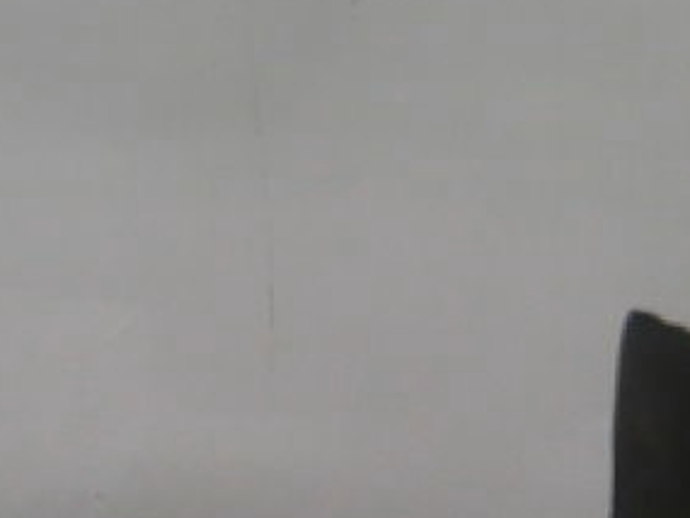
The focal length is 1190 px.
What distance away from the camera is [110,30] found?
303 mm

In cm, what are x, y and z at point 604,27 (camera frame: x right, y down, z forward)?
(6.6, -5.9, 30.9)

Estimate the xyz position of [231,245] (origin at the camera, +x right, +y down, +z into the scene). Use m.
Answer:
(-0.032, -0.004, 0.335)

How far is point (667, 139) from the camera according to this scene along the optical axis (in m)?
0.324

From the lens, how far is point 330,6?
30.2 cm

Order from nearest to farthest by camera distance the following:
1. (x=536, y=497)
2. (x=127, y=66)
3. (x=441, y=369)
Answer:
1. (x=127, y=66)
2. (x=441, y=369)
3. (x=536, y=497)

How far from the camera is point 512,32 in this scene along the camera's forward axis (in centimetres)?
30.8

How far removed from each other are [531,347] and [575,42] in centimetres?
9.2

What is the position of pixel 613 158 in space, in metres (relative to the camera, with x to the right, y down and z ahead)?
(0.072, -0.027, 0.326)

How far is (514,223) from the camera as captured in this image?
334 mm

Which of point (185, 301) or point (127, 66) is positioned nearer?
point (127, 66)

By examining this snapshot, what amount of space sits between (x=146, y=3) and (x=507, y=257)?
0.122 meters

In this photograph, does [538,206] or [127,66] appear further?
[538,206]

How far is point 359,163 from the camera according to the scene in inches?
12.76

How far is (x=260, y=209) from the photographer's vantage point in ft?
1.083

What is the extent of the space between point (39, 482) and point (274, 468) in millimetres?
73

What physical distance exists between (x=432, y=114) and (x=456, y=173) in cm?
1.8

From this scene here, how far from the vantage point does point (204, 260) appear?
1.106 ft

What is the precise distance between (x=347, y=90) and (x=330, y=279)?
0.057 m

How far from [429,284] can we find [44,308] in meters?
0.111

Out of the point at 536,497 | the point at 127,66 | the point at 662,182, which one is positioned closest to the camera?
the point at 127,66

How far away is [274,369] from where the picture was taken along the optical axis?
0.355 meters

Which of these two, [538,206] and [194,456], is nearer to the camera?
[538,206]
